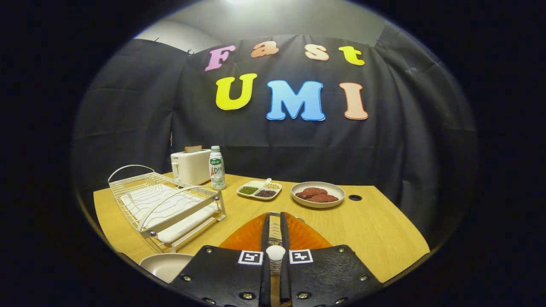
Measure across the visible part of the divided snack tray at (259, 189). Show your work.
Real span ≈ 16.8 cm
Opposite edges: (237, 189), (281, 189)
Span in the image = 281 - 237 = 44 px
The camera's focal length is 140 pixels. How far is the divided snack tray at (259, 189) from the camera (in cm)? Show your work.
Distance from the camera = focal length · real span / span in the image = 140 · 16.8 / 44 = 53.5 cm
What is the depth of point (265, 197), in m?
0.436
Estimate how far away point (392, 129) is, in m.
0.603
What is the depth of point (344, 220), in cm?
29.8
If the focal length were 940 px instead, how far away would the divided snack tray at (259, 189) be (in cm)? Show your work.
Distance from the camera = focal length · real span / span in the image = 940 · 16.8 / 44 = 358.9 cm
